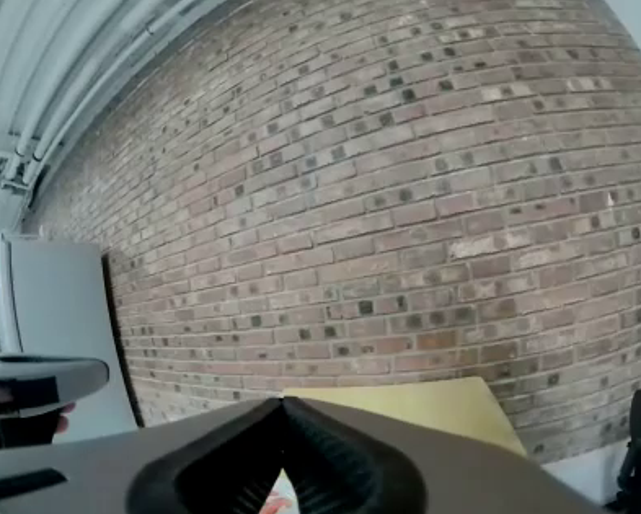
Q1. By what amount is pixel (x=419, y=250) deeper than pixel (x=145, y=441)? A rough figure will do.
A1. ~62 cm

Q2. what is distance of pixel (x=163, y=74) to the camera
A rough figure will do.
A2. ~103 cm

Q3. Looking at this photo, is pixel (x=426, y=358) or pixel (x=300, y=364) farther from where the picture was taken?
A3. pixel (x=300, y=364)

